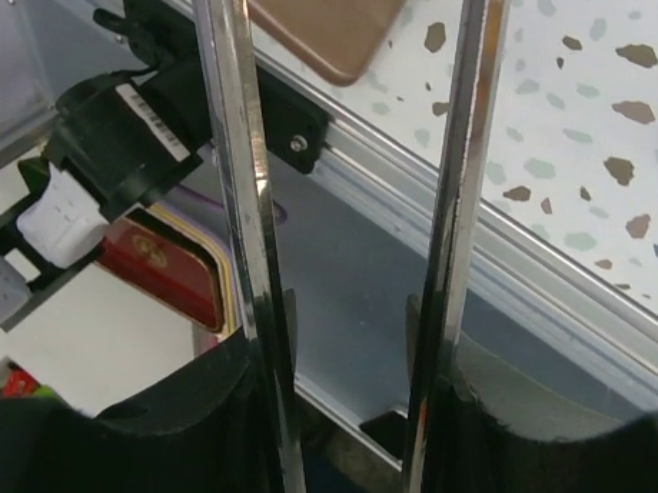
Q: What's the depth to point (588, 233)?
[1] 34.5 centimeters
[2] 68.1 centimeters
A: [1] 34.5 centimeters
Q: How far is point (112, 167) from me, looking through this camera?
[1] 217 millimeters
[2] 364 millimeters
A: [2] 364 millimeters
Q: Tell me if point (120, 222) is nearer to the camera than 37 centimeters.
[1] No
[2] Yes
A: [1] No
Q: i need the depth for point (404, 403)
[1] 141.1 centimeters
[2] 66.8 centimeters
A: [2] 66.8 centimeters
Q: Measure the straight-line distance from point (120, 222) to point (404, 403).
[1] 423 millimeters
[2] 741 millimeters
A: [1] 423 millimeters
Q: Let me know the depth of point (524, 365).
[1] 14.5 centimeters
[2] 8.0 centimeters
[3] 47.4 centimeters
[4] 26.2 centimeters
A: [3] 47.4 centimeters
